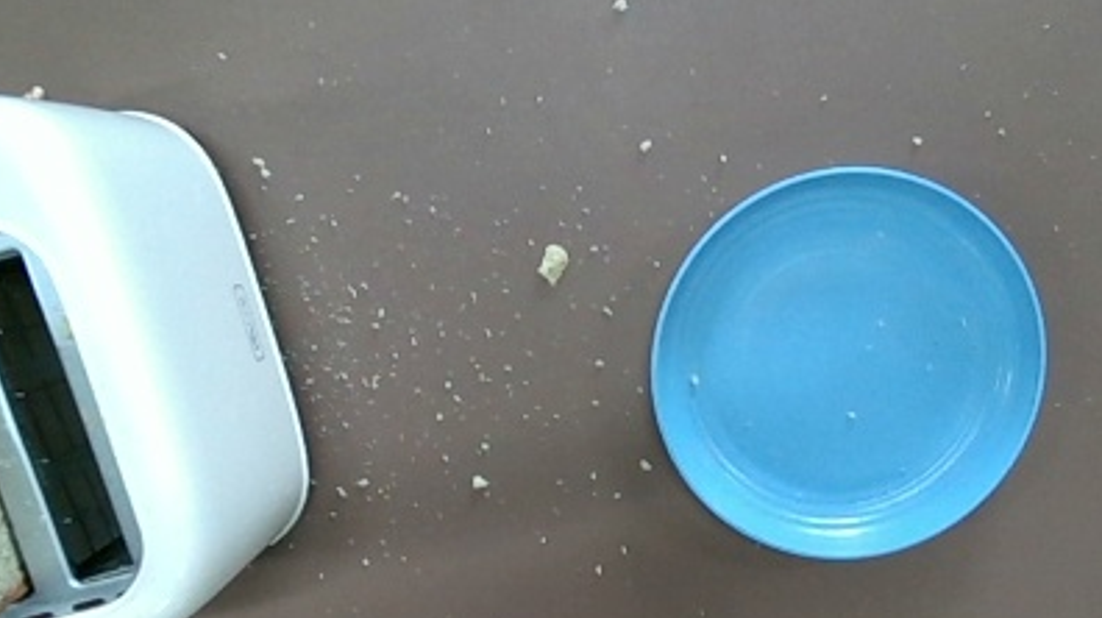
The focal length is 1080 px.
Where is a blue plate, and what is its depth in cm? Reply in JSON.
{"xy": [847, 341], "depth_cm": 55.3}
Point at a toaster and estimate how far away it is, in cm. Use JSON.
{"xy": [62, 238], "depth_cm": 39.5}
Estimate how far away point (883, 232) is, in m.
0.539
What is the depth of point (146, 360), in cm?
41.0
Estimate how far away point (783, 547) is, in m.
0.555
